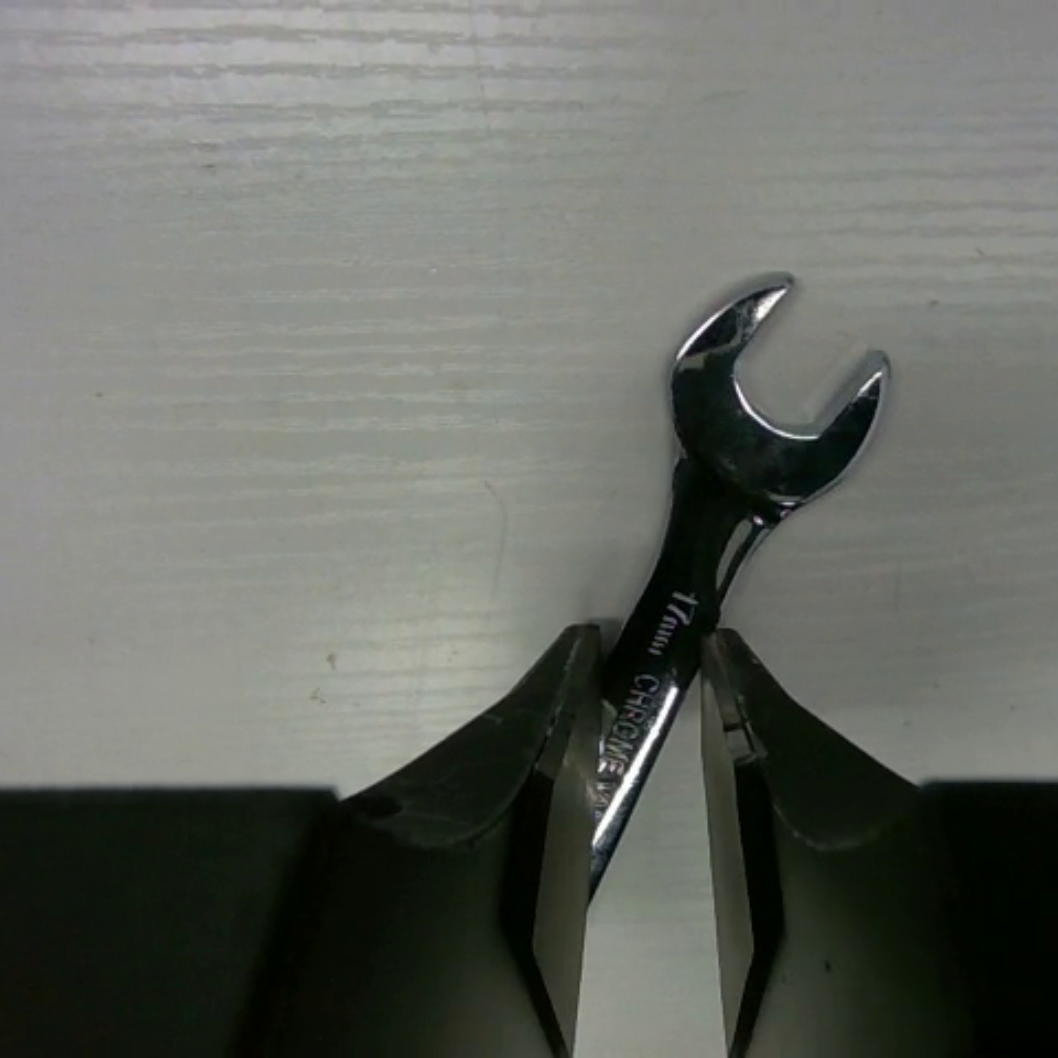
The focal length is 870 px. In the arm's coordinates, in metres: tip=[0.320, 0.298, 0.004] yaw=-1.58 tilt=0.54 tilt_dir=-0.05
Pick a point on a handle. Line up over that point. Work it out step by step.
Handle: pixel (717, 527)
Spot straight below the gripper: (649, 646)
Gap right in the picture ~ 0.012 m
Gap up in the picture ~ 0.022 m
Picture right, in the arm's axes = (cos(yaw), sin(yaw)) = (cos(-1.58), sin(-1.58)) = (-0.009, -1.000)
Picture up, in the arm's axes = (-sin(yaw), cos(yaw)) = (1.000, -0.009)
Move = gap right * picture right + gap up * picture up = 0.012 * (-0.009, -1.000) + 0.022 * (1.000, -0.009) = (0.022, -0.012) m
New position = tip + move = (0.320, 0.298) + (0.022, -0.012) = (0.342, 0.286) m
Distance to move = sqrt(0.022**2 + (-0.012)**2) = 0.025 m
Already lined up (within 0.02 m)? 0.025 >= 0.02, so no
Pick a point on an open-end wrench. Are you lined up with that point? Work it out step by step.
Open-end wrench: pixel (748, 472)
Spot straight below the gripper: (649, 646)
Gap right in the picture ~ 0.017 m
Gap up in the picture ~ 0.031 m
Picture right, in the arm's axes = (cos(yaw), sin(yaw)) = (cos(-1.58), sin(-1.58)) = (-0.009, -1.000)
Picture up, in the arm's axes = (-sin(yaw), cos(yaw)) = (1.000, -0.009)
Move = gap right * picture right + gap up * picture up = 0.017 * (-0.009, -1.000) + 0.031 * (1.000, -0.009) = (0.031, -0.017) m
New position = tip + move = (0.320, 0.298) + (0.031, -0.017) = (0.351, 0.281) m
Distance to move = sqrt(0.031**2 + (-0.017)**2) = 0.035 m
Lined up (within 0.02 m)? 0.035 >= 0.02, so no
